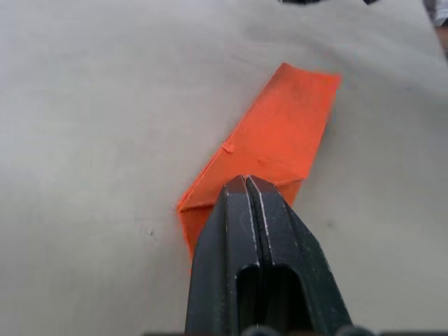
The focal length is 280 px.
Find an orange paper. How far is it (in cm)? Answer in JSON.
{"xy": [273, 143], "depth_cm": 12.4}
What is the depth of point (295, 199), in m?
0.12
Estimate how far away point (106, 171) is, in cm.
11.0
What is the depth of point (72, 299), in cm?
8.2
